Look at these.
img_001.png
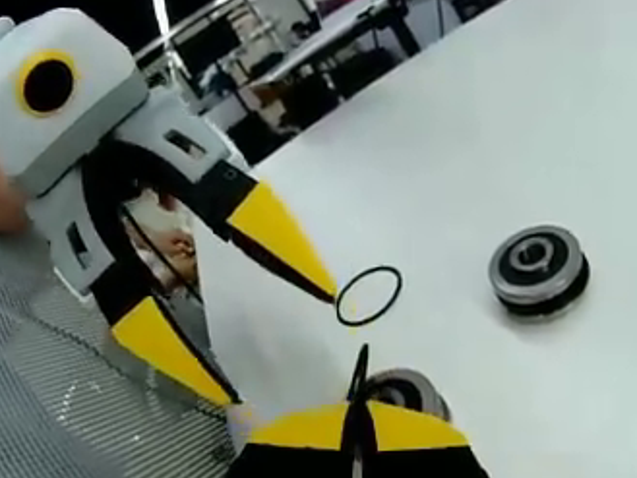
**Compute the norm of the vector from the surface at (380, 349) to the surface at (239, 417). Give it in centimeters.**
8.8 centimeters

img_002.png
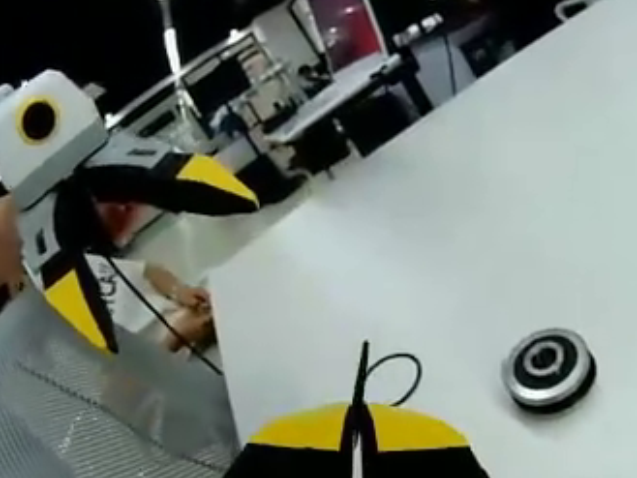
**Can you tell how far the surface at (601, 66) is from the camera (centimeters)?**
42.7 centimeters

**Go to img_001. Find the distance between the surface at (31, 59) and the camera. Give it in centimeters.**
12.0 centimeters

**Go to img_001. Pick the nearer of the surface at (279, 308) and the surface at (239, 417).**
the surface at (239, 417)

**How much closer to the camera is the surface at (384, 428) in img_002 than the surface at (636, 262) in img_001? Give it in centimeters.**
4.6 centimeters

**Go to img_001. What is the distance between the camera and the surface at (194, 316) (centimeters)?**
35.3 centimeters

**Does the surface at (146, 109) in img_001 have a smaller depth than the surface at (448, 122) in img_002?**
yep

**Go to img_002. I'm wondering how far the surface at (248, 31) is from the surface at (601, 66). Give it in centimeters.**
499.1 centimeters

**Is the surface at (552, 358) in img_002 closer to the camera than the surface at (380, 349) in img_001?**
yep

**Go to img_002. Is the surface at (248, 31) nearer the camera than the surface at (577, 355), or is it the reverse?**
the surface at (577, 355)

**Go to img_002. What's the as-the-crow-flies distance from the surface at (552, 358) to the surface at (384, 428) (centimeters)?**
11.2 centimeters

